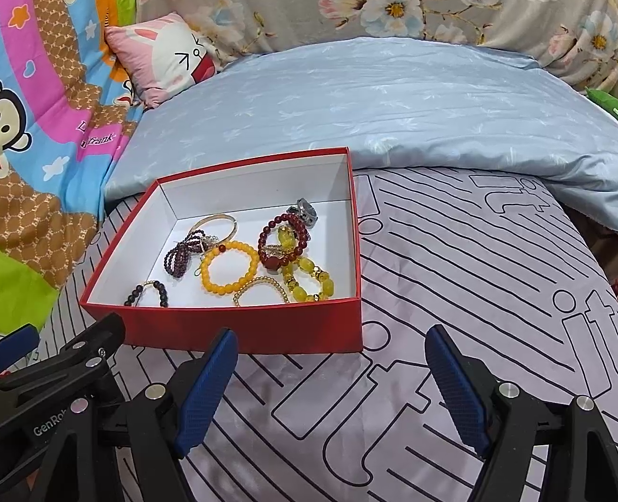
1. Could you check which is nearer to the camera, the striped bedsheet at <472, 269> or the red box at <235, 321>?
the red box
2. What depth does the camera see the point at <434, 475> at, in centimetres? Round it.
roughly 13 centimetres
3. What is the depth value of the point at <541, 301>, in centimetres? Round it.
roughly 19 centimetres
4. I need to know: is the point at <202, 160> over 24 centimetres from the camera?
yep
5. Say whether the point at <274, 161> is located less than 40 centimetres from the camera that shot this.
yep
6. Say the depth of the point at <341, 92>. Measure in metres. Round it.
roughly 0.50 metres
